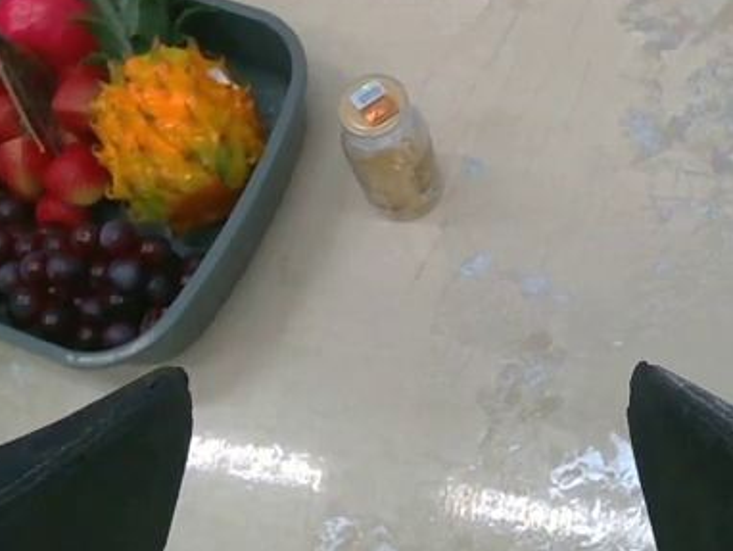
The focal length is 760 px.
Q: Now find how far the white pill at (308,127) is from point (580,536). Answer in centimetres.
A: I can't tell, because I don't see any white pill.
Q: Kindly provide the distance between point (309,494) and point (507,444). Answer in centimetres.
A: 11.7 cm.
